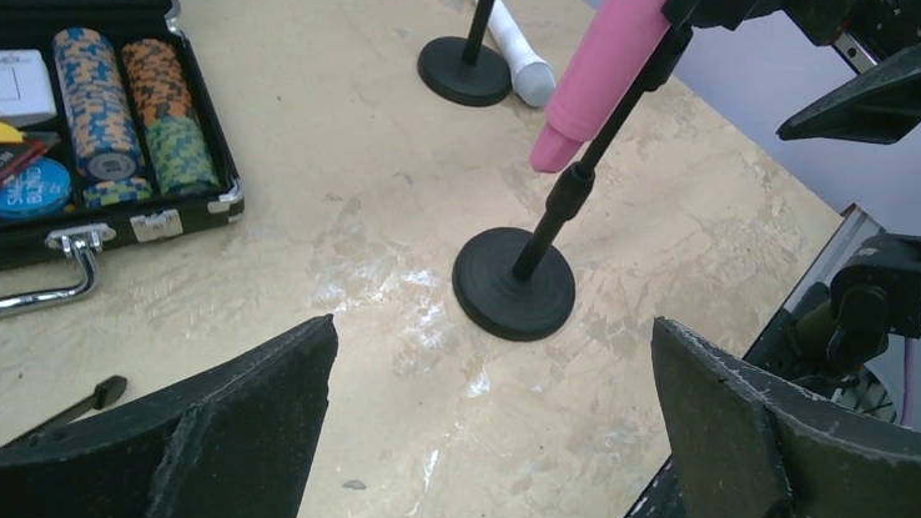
Input: Along the direction of approach, how far does the black round-based stand at pixel (x=516, y=306) lie ahead of the tips? In centimeters, please.
Output: 17.5 centimeters.
Input: What about the blue disc, within 20 centimeters of the jaw tips? (Y/N)
Output: N.
Input: Please say whether the glossy pink plastic microphone lies to the right of the robot's hand. (Y/N)
Output: Y.
Input: How far left/right must the TCP travel to sit in line with the black round-based stand at pixel (x=516, y=306)? In centimeters, please.
Output: Approximately 0.3 centimeters right.
Input: How far away along the pointing direction is the glossy pink plastic microphone from the gripper fingertips? In centimeters, please.
Output: Approximately 14.8 centimeters.
